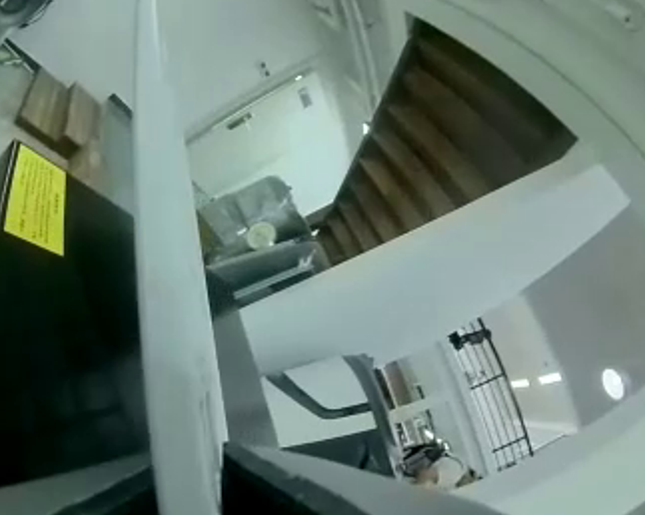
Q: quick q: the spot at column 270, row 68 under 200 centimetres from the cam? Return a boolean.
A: False
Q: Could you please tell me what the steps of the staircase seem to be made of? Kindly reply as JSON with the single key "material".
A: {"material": "wood"}
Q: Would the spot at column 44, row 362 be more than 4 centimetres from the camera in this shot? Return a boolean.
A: True
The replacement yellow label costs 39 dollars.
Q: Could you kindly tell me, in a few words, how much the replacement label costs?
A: It costs 39 dollars.
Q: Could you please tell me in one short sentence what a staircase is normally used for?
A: It is used for walking up or down between floors.
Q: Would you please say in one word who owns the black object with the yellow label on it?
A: Unknown
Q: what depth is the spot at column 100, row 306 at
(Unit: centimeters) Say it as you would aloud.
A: Fifteen centimetres
